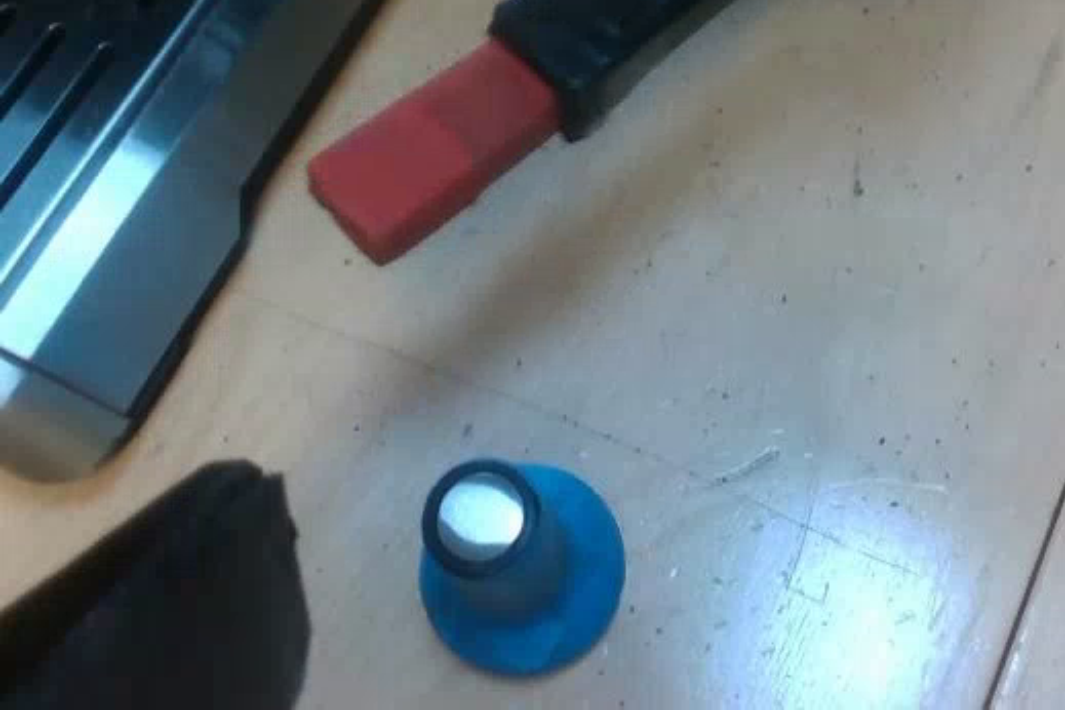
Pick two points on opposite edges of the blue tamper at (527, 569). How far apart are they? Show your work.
Actual size ~ 5.1 cm
Opposite edges: (419, 564), (624, 574)
Apparent size = sqrt((624 - 419)**2 + (574 - 564)**2) = 205 px
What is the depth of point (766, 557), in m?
0.32
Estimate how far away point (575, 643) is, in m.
0.30
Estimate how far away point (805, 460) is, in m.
0.33
